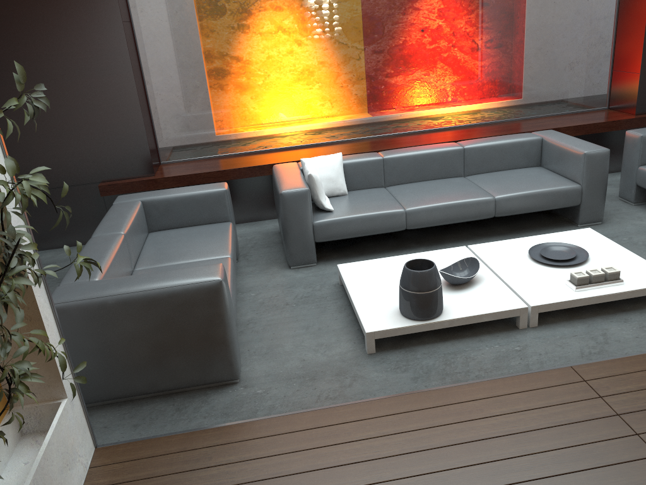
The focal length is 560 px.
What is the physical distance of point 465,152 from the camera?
201 inches

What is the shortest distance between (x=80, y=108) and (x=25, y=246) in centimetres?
351

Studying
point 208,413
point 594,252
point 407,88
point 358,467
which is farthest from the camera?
point 407,88

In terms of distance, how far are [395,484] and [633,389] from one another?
52.8 inches

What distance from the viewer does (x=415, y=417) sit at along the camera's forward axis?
2.76 m

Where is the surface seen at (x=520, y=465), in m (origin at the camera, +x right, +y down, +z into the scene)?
(0.85, 0.96, 2.41)

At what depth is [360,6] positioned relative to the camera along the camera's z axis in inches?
218

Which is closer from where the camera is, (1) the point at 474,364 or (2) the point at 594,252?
(1) the point at 474,364

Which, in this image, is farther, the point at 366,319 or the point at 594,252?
the point at 594,252

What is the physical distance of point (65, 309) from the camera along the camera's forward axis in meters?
2.84

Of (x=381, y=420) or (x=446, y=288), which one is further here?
(x=446, y=288)

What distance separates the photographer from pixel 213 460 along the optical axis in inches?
103

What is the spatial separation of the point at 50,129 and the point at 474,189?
383 centimetres

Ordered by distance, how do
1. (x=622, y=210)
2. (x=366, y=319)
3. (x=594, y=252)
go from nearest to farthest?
(x=366, y=319) → (x=594, y=252) → (x=622, y=210)

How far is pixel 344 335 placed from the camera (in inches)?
139

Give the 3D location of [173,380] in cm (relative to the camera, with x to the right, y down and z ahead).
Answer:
(-82, 76, 308)

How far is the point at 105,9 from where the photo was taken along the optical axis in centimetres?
481

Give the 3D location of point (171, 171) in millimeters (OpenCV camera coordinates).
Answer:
(-1483, -697, 5491)

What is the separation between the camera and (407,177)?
5.10m

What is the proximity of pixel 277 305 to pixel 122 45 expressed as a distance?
9.13 ft

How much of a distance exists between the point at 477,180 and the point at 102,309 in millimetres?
3427

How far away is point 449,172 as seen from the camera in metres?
5.15

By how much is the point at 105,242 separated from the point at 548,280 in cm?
287
